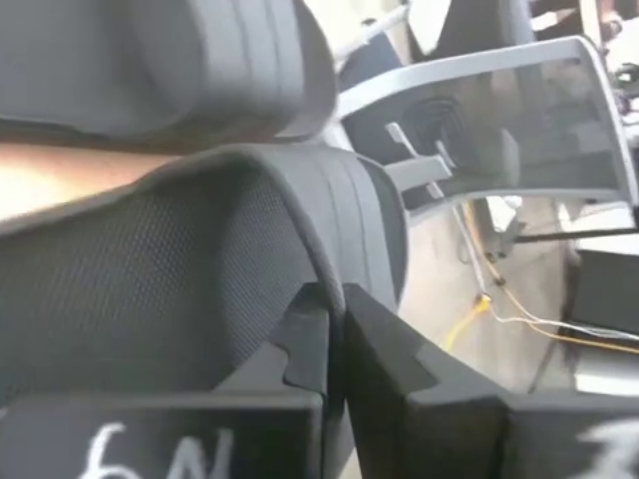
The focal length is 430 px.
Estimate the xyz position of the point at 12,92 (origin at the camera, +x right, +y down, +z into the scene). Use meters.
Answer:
(-0.100, -0.048, 0.131)

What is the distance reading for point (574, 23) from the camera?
7.869 ft

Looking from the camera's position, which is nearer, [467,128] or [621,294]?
[467,128]

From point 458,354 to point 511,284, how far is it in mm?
927

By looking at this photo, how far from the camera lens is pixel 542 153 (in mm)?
1050

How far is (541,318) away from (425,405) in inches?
161.43

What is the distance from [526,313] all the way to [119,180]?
12.328 feet

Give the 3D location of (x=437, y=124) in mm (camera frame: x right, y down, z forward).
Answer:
(289, -286, 1103)

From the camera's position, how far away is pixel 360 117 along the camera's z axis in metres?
1.142

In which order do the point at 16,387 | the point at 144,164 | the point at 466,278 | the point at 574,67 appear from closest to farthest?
the point at 16,387, the point at 144,164, the point at 574,67, the point at 466,278

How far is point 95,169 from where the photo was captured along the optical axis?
0.151m

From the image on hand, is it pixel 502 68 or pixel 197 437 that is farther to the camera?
pixel 502 68

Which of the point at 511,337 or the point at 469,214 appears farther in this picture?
the point at 511,337

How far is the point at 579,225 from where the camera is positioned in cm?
328.4

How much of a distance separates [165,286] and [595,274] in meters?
4.191

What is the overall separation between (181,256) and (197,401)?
0.100 meters

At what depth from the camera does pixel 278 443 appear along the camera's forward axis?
36mm

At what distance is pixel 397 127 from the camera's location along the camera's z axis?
3.718ft

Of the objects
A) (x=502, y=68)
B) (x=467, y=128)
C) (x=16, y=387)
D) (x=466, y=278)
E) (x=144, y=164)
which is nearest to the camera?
(x=16, y=387)

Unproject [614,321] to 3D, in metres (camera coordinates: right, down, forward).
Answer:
(2.255, 0.630, 3.516)

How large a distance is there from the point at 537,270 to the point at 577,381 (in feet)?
3.710

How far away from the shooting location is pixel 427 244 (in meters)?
2.478

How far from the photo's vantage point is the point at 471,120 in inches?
41.77
